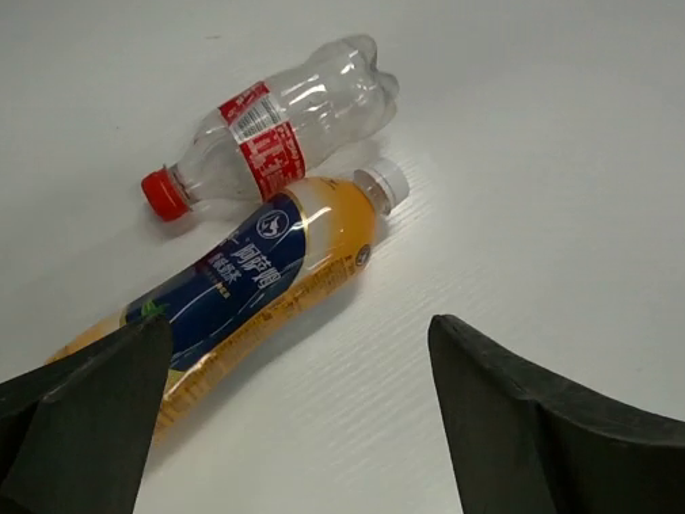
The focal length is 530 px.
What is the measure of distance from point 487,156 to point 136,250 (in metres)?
0.234

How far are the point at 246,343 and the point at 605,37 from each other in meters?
0.348

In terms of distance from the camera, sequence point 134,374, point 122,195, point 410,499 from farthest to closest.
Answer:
point 122,195 → point 410,499 → point 134,374

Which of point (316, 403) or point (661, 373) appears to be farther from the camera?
point (661, 373)

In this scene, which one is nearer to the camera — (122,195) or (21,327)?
(21,327)

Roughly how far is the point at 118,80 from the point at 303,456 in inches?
10.51

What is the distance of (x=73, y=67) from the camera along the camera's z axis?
1.137 ft

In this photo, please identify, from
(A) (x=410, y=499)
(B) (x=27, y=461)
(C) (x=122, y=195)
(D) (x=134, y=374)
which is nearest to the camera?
(B) (x=27, y=461)

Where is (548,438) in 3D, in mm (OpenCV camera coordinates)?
(29, 25, 75)

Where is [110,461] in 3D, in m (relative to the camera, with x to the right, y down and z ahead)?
(-0.048, 0.042, 0.105)

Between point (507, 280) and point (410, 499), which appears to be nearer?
point (410, 499)

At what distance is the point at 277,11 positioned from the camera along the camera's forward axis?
37.8 cm

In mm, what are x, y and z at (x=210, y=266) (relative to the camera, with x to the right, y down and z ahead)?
(-65, 5, 261)

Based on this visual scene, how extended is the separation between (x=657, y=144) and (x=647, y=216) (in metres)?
0.057

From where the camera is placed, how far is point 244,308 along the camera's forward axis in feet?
0.837

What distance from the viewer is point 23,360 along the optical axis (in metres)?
0.288

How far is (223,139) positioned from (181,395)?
13.6 centimetres

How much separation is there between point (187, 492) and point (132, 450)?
0.183m

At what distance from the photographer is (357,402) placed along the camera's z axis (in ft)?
0.994

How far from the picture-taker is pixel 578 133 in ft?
1.226

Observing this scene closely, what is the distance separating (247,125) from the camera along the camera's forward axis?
11.14 inches

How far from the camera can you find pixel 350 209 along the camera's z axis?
278 mm

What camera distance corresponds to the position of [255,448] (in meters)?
0.288
